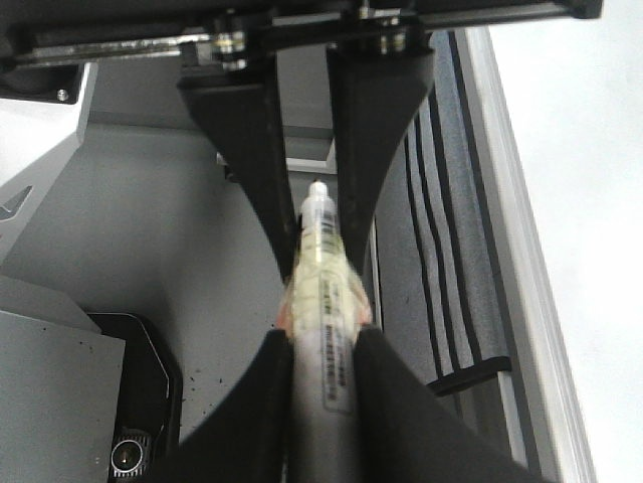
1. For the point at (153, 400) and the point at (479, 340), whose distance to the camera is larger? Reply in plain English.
The farther one is the point at (153, 400).
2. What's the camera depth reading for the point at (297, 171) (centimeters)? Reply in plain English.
Close to 121.9 cm.
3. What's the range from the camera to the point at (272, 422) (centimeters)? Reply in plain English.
It's about 7.9 cm away.
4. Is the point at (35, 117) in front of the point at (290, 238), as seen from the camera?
Nope
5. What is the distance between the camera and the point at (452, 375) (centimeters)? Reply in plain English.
Looks like 47.2 cm.
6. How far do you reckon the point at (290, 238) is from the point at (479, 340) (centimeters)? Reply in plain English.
Somewhere around 33.4 cm.
